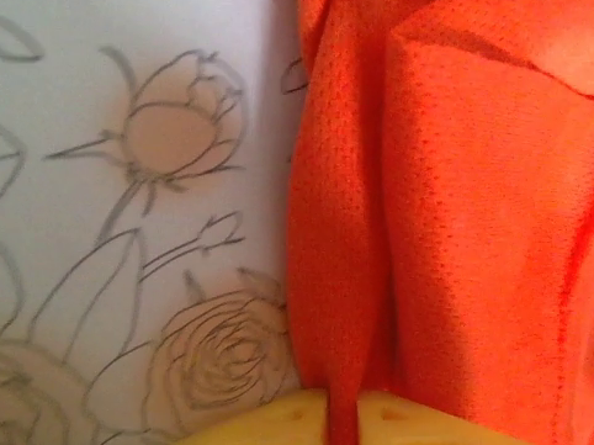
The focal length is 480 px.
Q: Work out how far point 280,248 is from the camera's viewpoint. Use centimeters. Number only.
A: 8.2
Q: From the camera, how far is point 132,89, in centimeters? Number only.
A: 6.3
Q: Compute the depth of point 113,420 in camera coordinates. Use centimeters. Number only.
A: 7.1
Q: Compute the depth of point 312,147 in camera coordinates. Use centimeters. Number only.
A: 7.8
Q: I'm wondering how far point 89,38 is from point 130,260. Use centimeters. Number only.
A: 2.8
